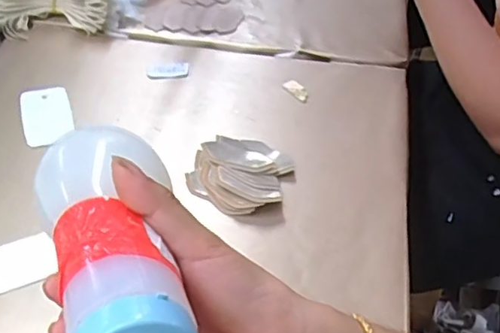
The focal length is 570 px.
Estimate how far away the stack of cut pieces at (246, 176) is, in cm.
58.0
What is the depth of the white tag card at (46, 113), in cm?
64.3
